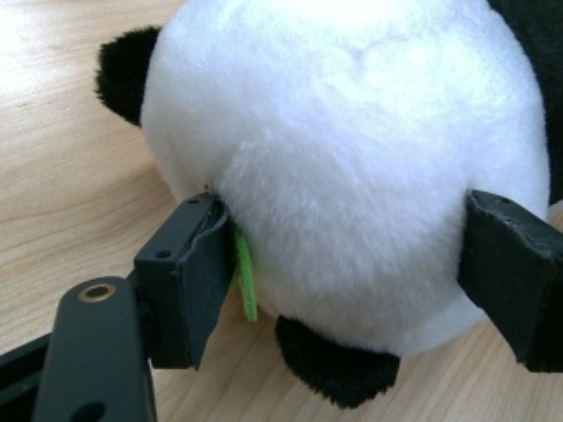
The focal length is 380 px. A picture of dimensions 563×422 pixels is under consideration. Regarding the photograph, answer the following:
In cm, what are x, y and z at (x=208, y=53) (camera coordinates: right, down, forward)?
(-2.0, -4.4, 10.8)

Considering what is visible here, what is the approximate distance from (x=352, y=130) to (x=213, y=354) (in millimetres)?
91

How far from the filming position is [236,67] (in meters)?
0.105

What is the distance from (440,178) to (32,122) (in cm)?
16.7

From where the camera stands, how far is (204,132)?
0.108 metres

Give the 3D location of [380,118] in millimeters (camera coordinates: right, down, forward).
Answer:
(26, -24, 99)

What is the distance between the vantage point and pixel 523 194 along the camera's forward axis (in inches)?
3.94

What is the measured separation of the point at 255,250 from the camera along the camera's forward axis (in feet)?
0.308

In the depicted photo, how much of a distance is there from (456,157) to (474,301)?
0.037 metres

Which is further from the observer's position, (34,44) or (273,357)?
(34,44)

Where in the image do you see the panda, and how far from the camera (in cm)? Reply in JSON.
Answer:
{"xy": [345, 166], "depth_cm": 9.7}

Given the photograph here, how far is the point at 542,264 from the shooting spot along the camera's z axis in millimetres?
66

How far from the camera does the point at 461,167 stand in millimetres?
92

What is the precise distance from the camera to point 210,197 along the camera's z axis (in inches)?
3.80

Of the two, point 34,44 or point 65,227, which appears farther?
point 34,44

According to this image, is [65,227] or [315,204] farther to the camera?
[65,227]

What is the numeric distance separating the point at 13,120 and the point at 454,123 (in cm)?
17.4

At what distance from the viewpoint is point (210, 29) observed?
109 millimetres
